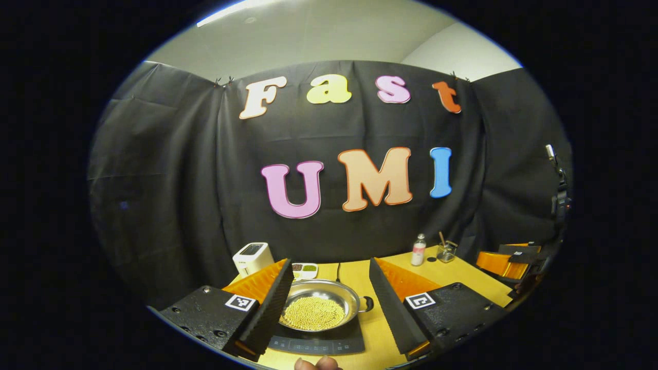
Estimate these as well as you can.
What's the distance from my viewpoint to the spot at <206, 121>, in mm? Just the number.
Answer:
727
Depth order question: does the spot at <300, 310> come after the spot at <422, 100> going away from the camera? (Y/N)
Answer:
N.
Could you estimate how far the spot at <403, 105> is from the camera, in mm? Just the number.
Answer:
675
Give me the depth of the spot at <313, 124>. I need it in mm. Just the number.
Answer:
737
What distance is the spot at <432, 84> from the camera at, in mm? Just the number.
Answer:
629
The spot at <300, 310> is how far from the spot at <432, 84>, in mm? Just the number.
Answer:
1345
